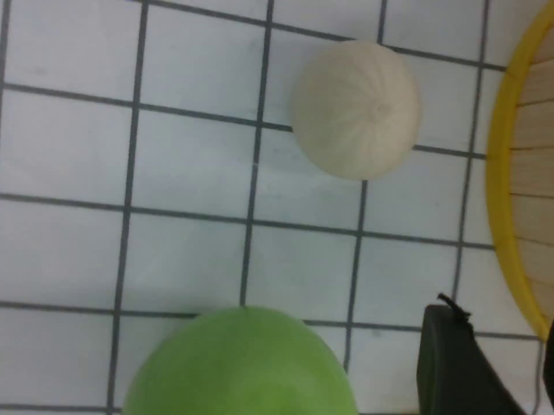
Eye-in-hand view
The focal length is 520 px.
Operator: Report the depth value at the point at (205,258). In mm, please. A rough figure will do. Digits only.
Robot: 220
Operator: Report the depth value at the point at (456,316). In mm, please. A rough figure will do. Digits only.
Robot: 105
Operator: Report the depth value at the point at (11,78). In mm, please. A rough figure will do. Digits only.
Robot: 205
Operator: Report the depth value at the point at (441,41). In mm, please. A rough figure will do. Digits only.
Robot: 236
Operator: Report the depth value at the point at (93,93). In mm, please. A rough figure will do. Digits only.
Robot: 211
